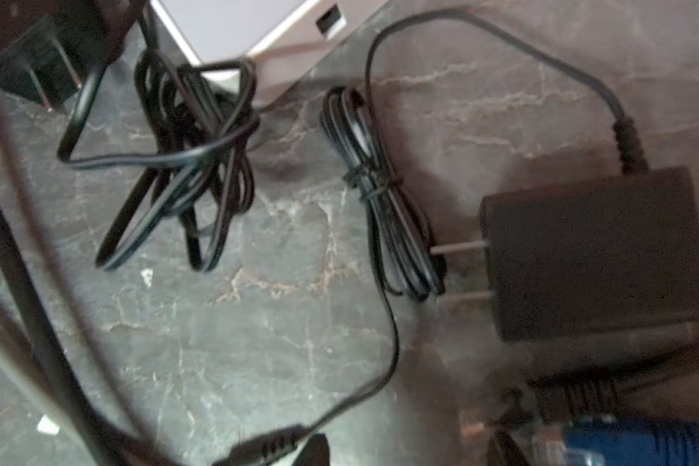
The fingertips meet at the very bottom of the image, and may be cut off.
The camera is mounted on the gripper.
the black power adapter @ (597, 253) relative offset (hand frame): 4.8 centimeters to the right; 4.0 centimeters up; 2.1 centimeters forward
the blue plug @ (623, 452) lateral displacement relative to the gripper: 5.8 centimeters to the right
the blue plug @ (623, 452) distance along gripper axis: 0.6 centimeters
